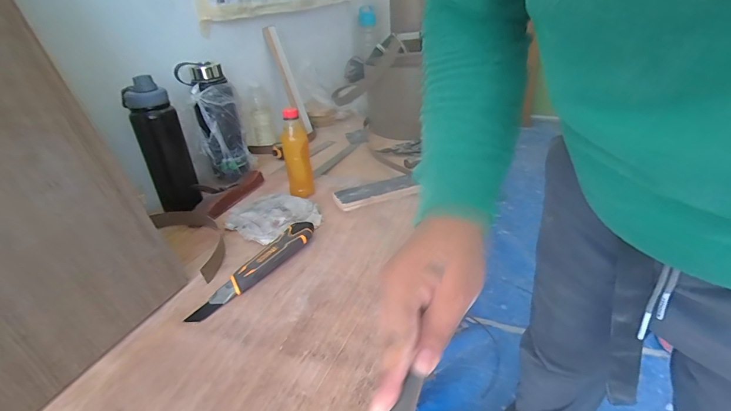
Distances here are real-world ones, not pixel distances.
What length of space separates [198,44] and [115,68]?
326 millimetres

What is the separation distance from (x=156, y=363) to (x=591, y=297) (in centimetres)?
55.2

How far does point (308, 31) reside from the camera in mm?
1271

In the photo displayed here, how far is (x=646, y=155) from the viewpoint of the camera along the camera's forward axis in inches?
8.14

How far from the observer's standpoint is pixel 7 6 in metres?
0.367

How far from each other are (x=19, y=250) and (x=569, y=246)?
63.4 centimetres

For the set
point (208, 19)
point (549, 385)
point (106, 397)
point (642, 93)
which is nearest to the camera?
point (642, 93)

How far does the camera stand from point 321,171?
2.959 feet

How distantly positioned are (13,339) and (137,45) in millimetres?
613

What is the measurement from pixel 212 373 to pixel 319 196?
420 millimetres

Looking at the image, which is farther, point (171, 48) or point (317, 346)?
point (171, 48)

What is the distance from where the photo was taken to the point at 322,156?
3.394ft

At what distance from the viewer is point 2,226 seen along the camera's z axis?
1.215 feet

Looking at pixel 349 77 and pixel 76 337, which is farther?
pixel 349 77

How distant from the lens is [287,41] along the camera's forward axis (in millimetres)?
1115

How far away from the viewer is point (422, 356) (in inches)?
10.54

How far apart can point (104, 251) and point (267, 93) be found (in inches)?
27.77

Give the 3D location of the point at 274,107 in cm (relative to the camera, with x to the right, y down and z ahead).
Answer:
(-26.4, -28.5, 108.5)

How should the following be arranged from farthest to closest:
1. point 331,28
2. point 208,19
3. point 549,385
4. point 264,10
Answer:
point 331,28 > point 264,10 > point 208,19 > point 549,385

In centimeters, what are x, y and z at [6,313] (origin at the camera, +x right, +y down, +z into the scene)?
(-35.6, 10.8, 37.2)

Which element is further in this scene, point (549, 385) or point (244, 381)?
point (549, 385)

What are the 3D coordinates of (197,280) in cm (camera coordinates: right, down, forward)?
(-25.0, 11.1, 55.7)

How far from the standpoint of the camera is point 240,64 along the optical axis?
3.539 ft
